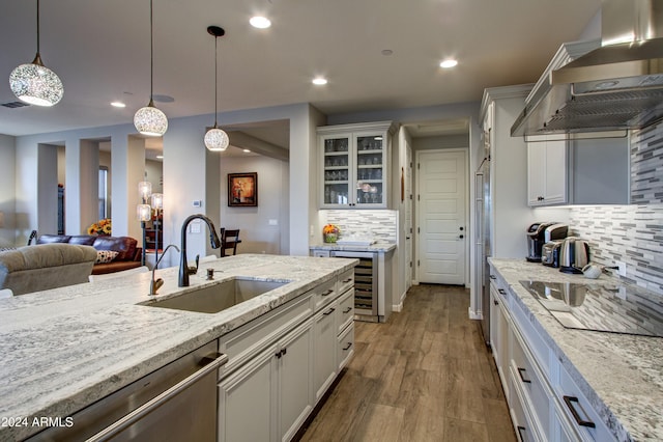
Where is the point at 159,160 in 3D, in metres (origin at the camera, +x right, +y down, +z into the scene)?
(-4.86, -1.71, 9.60)

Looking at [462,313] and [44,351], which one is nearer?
[44,351]

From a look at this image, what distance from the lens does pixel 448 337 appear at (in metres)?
3.67

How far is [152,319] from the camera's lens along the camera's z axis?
1.23m

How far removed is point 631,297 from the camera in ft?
5.33

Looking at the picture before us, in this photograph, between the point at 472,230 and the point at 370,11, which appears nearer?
the point at 370,11

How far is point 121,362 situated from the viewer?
2.83 ft

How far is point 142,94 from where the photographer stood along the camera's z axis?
412 cm

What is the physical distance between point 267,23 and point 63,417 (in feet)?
8.62

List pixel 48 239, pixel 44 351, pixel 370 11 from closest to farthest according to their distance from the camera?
1. pixel 44 351
2. pixel 370 11
3. pixel 48 239

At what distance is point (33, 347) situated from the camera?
3.19 ft

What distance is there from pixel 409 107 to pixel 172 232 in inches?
153

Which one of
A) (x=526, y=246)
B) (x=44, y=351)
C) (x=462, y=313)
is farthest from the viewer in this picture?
(x=462, y=313)

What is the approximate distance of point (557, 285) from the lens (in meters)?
1.89

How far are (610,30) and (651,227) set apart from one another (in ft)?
3.40

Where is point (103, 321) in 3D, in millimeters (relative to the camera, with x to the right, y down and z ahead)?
(-805, 352, 1201)

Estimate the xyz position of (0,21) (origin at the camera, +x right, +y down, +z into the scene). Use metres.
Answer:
(-2.46, -1.48, 2.53)

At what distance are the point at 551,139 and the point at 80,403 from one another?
2.78m

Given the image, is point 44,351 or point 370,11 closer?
point 44,351

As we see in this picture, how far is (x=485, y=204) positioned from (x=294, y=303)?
2422 millimetres

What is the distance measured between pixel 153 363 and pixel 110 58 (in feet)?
10.9

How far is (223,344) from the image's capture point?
47.9 inches

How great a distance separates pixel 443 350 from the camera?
333 centimetres
